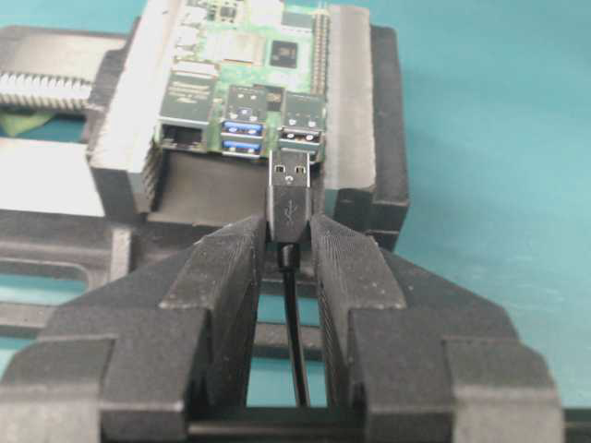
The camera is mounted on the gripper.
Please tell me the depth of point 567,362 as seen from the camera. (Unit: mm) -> Around 206 mm.
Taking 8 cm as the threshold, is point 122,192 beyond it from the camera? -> Yes.
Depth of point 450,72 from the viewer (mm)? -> Around 286 mm.
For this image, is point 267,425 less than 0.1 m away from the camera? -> Yes.
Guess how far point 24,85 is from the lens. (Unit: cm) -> Around 19.4 cm.
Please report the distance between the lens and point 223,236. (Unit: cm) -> Around 12.8 cm.
